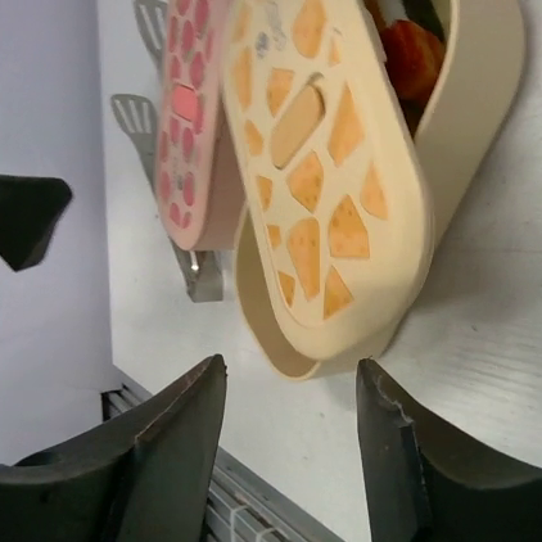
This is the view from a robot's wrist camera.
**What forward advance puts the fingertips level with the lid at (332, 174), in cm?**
7.9 cm

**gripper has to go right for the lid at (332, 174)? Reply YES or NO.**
YES

